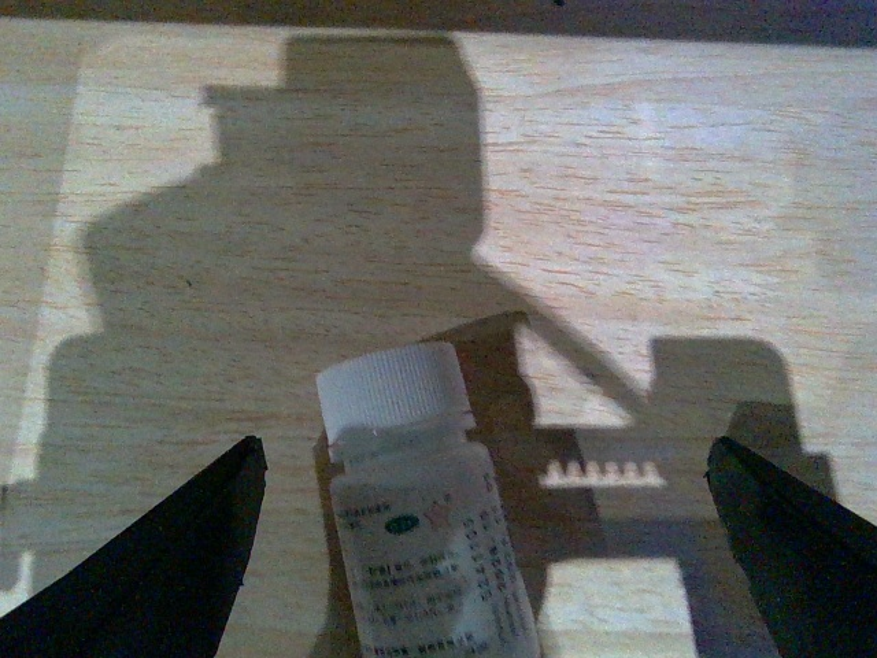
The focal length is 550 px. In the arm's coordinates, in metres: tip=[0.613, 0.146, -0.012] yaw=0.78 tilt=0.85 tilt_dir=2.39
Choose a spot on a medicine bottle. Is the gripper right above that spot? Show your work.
Medicine bottle: at (418, 542)
Spot straight below the gripper: (481, 457)
Error right in the image ≈ -0.011 m
Error up in the image ≈ -0.015 m
Image right, in the arm's axes = (cos(yaw), sin(yaw)) = (cos(0.78), sin(0.78)) = (0.711, 0.703)
Image up, in the arm's axes = (-sin(yaw), cos(yaw)) = (-0.703, 0.711)
Move = error right × image right + error up × image up = -0.011 × (0.711, 0.703) + (-0.015) × (-0.703, 0.711) = (0.003, -0.018) m
Target = tip + move = (0.613, 0.146) + (0.003, -0.018) = (0.616, 0.128) m
Distance to move = √(0.003² + (-0.018)²) = 0.018 m
Lined up (within 0.02 m)? 0.018 < 0.02, so yes
